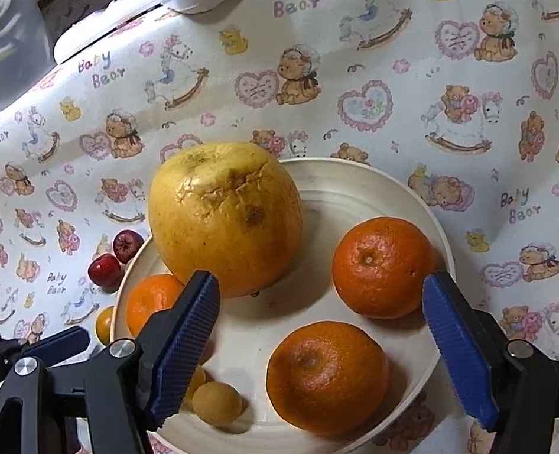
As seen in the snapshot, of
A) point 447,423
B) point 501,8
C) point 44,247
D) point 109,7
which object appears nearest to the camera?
point 447,423

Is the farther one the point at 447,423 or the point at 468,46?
the point at 468,46

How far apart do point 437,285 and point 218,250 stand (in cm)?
10.1

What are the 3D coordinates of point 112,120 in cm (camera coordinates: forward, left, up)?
(23.2, 12.1, 7.2)

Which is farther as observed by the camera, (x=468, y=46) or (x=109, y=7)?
(x=109, y=7)

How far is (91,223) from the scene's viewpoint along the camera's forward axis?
296 millimetres

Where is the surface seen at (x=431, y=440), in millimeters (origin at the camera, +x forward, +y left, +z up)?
(128, -62, -96)

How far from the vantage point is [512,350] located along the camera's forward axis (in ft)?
0.221

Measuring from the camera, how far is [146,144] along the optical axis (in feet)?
0.810

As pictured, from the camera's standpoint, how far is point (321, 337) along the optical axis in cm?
13.9

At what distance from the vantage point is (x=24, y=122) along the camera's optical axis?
230mm

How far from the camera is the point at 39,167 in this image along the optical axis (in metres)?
0.260

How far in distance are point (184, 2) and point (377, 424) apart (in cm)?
22.3

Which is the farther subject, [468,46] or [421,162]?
[421,162]

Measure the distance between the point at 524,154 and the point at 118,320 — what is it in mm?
277

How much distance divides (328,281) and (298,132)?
10.2cm

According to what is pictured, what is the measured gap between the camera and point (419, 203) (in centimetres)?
18.5

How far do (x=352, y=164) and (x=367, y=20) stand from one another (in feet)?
0.298

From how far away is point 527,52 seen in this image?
0.549 ft

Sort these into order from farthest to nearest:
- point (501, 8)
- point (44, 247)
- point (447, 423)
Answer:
point (44, 247) → point (501, 8) → point (447, 423)

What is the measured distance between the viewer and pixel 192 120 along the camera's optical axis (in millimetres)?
235

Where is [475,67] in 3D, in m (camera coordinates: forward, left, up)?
(0.183, -0.120, 0.096)
